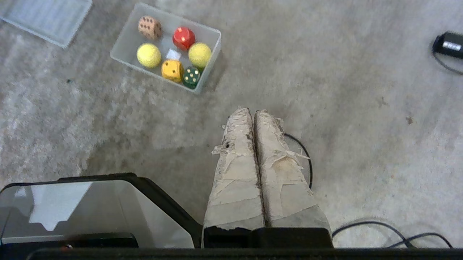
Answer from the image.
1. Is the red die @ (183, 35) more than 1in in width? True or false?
true
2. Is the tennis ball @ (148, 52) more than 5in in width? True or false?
false
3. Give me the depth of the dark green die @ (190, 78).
approximately 24.8in
